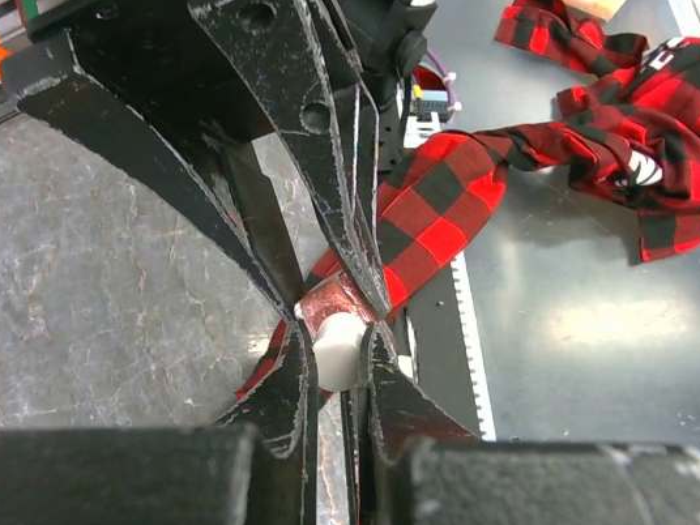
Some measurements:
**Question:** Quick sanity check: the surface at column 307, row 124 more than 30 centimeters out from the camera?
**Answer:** No.

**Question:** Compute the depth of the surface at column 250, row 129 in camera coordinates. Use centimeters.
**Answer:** 19.0 centimeters.

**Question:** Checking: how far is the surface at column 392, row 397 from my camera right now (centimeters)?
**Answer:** 9.8 centimeters.

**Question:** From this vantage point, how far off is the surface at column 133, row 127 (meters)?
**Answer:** 0.128 meters.

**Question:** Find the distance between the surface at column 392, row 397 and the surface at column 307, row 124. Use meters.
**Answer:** 0.075 meters.

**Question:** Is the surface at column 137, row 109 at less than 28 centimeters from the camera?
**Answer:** Yes.

